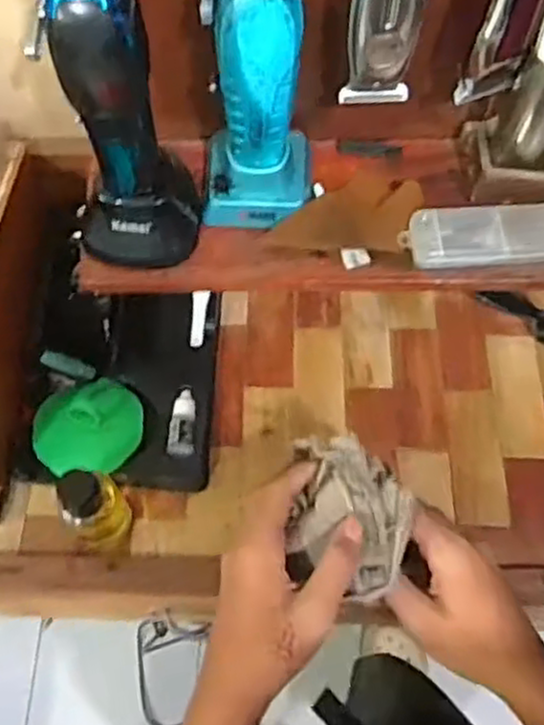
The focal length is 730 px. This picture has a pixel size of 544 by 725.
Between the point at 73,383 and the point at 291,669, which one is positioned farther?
the point at 73,383

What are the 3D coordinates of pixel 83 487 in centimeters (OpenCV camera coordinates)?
(-11.5, 7.6, 44.6)

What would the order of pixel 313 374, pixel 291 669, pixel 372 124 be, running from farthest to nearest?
pixel 313 374 > pixel 372 124 > pixel 291 669

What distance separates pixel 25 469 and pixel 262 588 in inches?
8.41

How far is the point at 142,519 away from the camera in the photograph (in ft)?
1.73

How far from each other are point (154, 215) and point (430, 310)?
25.5 cm

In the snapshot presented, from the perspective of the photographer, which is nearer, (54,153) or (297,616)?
(297,616)

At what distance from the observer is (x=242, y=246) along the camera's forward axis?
48.9 cm

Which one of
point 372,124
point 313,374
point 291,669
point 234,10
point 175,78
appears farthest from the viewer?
point 313,374

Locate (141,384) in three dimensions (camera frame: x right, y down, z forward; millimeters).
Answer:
(-99, 16, 554)

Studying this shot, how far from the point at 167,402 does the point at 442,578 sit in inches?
8.92

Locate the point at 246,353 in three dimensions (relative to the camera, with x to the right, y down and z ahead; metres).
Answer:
(-0.021, -0.008, 0.589)

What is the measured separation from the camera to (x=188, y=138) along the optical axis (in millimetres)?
517

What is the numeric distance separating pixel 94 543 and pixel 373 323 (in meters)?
0.27

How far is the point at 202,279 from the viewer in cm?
48.8

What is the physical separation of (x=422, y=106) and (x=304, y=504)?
285mm

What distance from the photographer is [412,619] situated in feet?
1.46

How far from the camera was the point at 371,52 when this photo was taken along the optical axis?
0.41 m

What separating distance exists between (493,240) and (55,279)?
1.062ft

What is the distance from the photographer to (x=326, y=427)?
55.5 cm

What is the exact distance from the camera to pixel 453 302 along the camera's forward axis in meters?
0.61

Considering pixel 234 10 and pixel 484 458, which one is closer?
pixel 234 10

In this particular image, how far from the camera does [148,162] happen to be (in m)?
0.44
